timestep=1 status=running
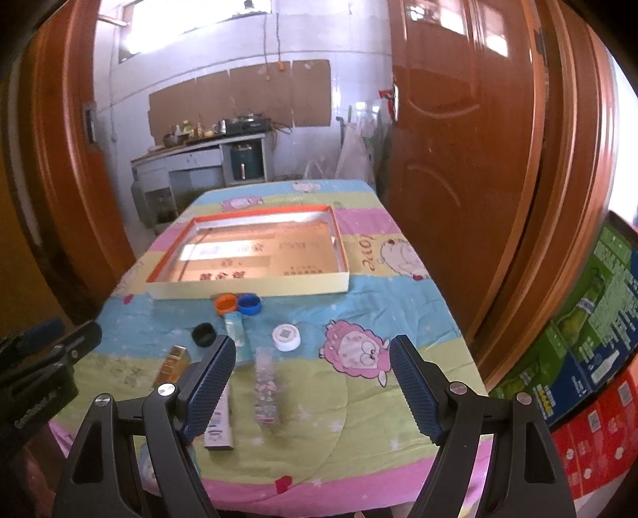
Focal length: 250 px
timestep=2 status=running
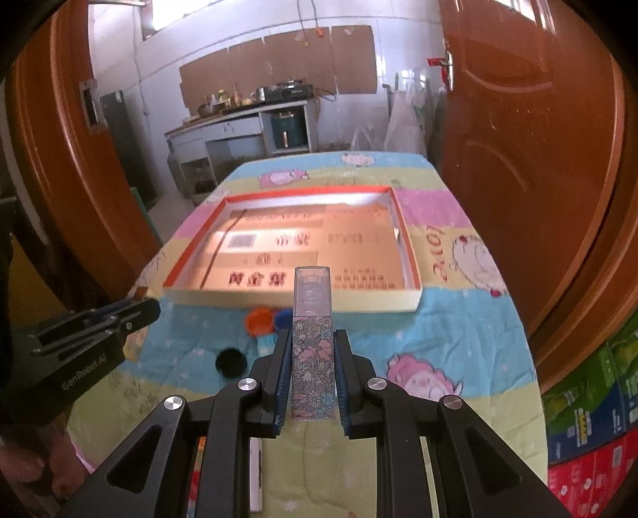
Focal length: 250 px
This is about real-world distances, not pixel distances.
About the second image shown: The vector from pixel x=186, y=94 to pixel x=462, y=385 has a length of 109.0 in.
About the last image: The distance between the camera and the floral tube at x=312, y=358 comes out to 4.3 in.
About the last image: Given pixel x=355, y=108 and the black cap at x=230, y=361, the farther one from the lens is pixel x=355, y=108.
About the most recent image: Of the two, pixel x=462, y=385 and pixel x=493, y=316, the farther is pixel x=493, y=316.
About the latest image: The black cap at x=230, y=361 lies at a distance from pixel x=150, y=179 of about 119.7 in.
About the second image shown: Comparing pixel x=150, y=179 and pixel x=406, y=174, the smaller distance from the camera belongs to pixel x=406, y=174.
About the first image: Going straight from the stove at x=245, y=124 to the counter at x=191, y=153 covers 18.6 in.
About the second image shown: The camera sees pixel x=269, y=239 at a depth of 13.8 in.
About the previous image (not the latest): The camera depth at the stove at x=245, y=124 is 57.9 in.
